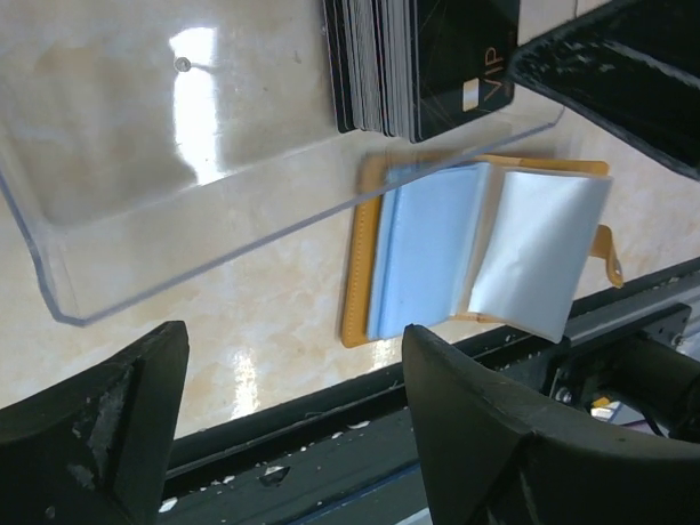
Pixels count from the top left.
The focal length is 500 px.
(1) On which side, left or right, of the fingers is the credit cards?
Solution: right
(2) Would a 0.04 meters advance of the TCP along its approach vector fall short of the credit cards? Reply YES or NO.
Solution: YES
